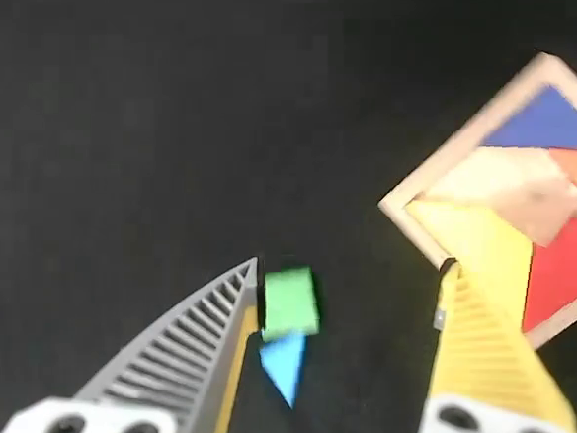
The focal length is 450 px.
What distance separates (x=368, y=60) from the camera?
254 mm

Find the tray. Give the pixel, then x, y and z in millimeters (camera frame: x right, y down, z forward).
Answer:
(464, 130), at (98, -48, 250)

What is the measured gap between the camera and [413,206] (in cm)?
25.9

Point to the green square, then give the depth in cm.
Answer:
(288, 303), 27.3 cm

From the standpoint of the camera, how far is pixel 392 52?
25.2 centimetres

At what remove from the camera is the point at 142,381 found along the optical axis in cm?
8.6

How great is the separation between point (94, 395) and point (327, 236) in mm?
199

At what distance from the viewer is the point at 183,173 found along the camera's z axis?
278 millimetres

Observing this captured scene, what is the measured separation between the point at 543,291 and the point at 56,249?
0.978 feet

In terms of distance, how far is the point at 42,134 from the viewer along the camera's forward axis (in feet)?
0.94

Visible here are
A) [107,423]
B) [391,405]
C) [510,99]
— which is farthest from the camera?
[391,405]

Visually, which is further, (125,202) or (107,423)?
(125,202)

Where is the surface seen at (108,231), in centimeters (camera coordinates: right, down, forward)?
(-11.6, 1.0, 28.9)

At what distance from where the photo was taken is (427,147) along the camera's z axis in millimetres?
256

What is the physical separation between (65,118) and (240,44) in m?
0.12

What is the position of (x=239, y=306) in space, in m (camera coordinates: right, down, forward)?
(-0.012, 0.022, 0.111)

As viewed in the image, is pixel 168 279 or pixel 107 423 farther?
pixel 168 279

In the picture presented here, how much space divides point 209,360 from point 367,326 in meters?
0.19

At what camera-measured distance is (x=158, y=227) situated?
0.28 meters
